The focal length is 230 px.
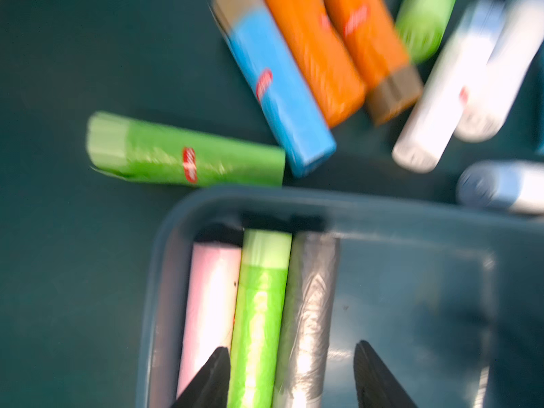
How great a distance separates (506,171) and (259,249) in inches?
9.66

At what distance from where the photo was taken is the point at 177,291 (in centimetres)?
17.9

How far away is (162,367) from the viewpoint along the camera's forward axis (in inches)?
6.33

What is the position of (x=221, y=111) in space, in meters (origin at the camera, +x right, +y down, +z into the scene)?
(-0.047, -0.081, 0.227)

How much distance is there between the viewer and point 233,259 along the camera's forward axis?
18.3cm

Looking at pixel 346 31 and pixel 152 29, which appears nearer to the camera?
pixel 346 31

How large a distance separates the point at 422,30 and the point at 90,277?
0.360 metres

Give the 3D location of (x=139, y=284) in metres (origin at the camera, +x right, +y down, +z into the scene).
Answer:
(-0.119, 0.069, 0.213)

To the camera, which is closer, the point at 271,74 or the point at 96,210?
the point at 271,74

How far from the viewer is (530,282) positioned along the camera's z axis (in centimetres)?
19.7

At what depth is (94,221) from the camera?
213 millimetres

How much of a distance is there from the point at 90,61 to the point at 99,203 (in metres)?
0.117

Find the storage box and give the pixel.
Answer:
[425,218]

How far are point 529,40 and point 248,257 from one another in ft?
1.051

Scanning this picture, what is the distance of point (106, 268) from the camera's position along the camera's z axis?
8.33 inches

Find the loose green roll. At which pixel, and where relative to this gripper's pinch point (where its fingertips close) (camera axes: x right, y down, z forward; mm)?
(184, 158), offset (-73, -87, 91)

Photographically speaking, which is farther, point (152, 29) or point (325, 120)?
point (152, 29)

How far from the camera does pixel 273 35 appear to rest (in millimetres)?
192

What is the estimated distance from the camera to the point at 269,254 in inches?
7.27
